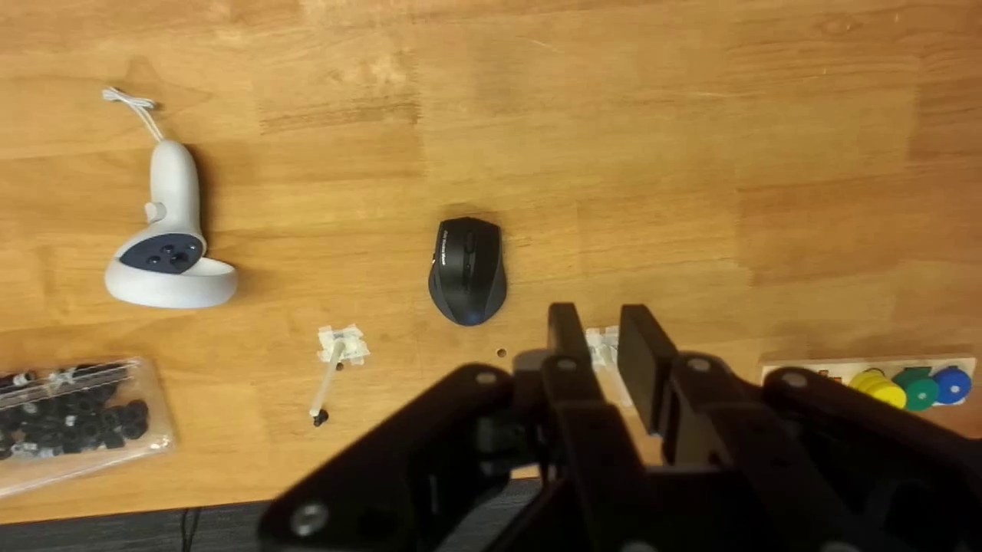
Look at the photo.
Which direction should the mouse be nudged, right or left, to bring it sideways toward the white controller in the picture? left
Reading the objects left to right like words in a sentence, does the mouse come before or after the white controller? after
